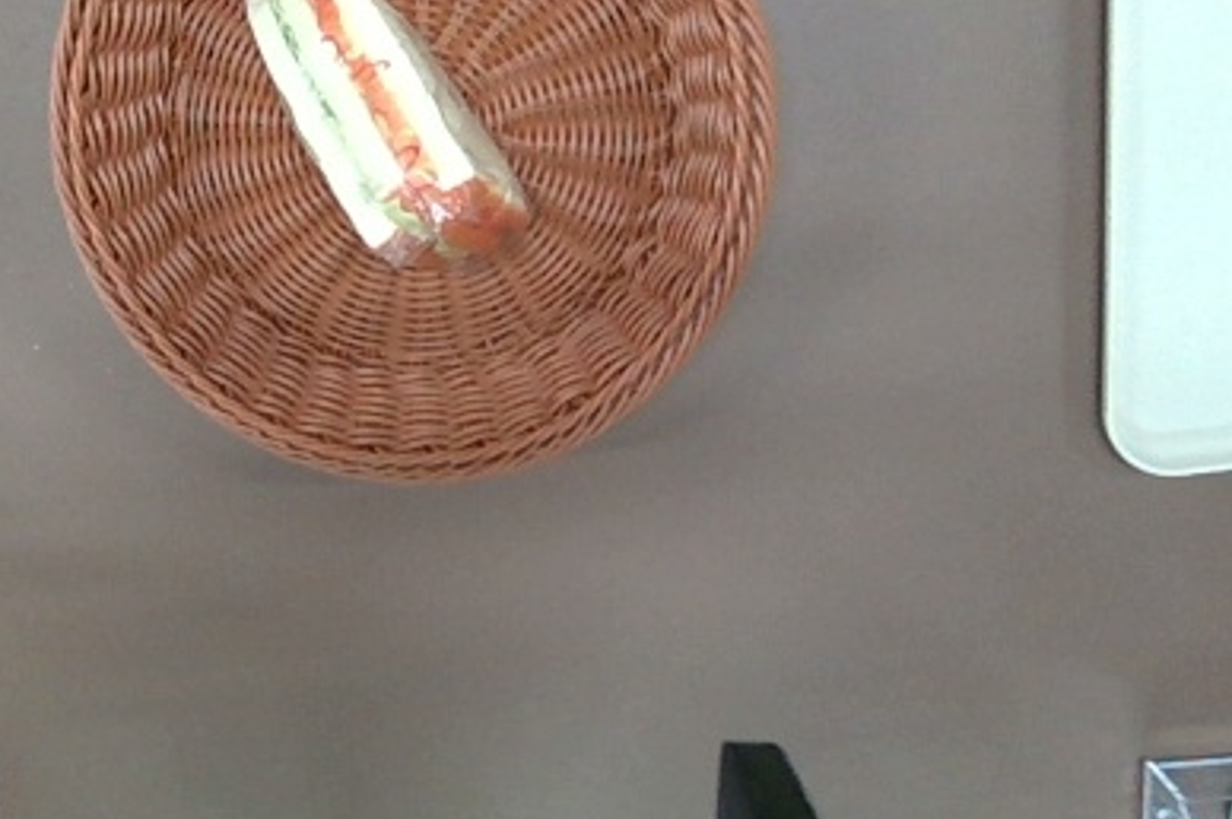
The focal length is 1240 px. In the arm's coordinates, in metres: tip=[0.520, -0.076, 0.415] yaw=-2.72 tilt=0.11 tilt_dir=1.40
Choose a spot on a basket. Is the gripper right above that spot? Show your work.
Basket: pixel (642, 220)
Where the gripper would land: (476, 257)
Error right in the image ≈ 0.073 m
Error up in the image ≈ 0.016 m
Image right, in the arm's axes = (cos(yaw), sin(yaw)) = (cos(-2.72), sin(-2.72)) = (-0.912, -0.409)
Image up, in the arm's axes = (-sin(yaw), cos(yaw)) = (0.409, -0.912)
Move = error right * image right + error up * image up = 0.073 * (-0.912, -0.409) + 0.016 * (0.409, -0.912) = (-0.060, -0.044) m
New position = tip + move = (0.520, -0.076) + (-0.060, -0.044) = (0.460, -0.120) m
Distance to move = sqrt((-0.060)^2 + (-0.044)^2) = 0.074 m
Lined up (within 0.02 m)? 0.074 >= 0.02, so no
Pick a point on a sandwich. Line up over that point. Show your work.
Sandwich: pixel (379, 96)
Where the gripper would land: (476, 257)
Error right in the image ≈ -0.031 m
Error up in the image ≈ 0.074 m
Image right, in the arm's axes = (cos(yaw), sin(yaw)) = (cos(-2.72), sin(-2.72)) = (-0.912, -0.409)
Image up, in the arm's axes = (-sin(yaw), cos(yaw)) = (0.409, -0.912)
Move = error right * image right + error up * image up = -0.031 * (-0.912, -0.409) + 0.074 * (0.409, -0.912) = (0.059, -0.055) m
New position = tip + move = (0.520, -0.076) + (0.059, -0.055) = (0.579, -0.131) m
Distance to move = sqrt(0.059^2 + (-0.055)^2) = 0.081 m
Already lined up (within 0.02 m)? 0.081 >= 0.02, so no
